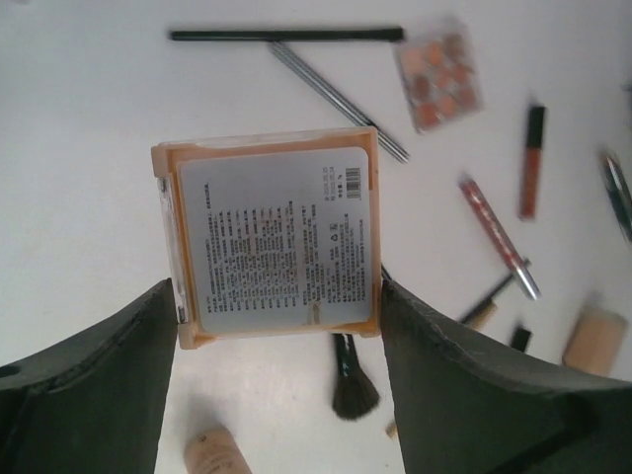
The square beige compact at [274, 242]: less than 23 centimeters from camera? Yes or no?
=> yes
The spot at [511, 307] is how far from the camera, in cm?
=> The spot at [511, 307] is at a depth of 41.7 centimeters.
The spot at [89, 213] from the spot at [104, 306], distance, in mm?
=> A string stretched from the spot at [89, 213] to the spot at [104, 306] would measure 57 millimeters.
